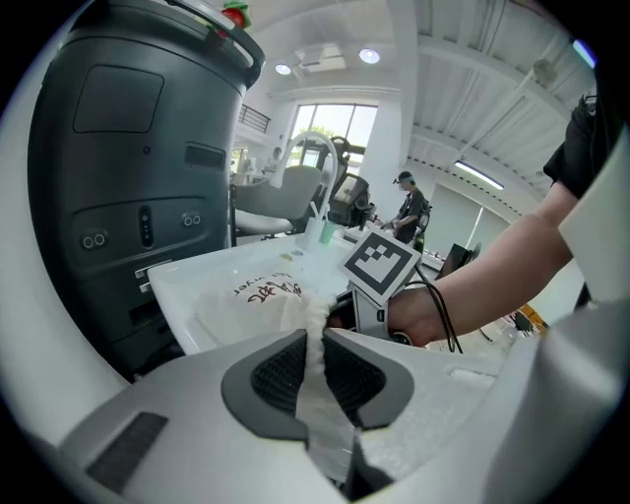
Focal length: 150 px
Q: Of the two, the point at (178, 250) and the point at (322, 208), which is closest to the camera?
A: point at (178, 250)
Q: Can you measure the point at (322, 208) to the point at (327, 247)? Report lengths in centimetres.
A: 19.7
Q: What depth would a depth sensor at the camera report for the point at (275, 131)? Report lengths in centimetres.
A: 516.4
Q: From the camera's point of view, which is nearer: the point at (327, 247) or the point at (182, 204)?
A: point at (182, 204)
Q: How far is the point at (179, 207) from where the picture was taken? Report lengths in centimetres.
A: 27.3
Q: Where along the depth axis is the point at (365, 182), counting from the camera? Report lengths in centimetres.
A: 157.9
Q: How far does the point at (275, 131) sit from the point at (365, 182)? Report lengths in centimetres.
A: 603.8
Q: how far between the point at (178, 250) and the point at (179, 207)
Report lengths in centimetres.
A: 11.0
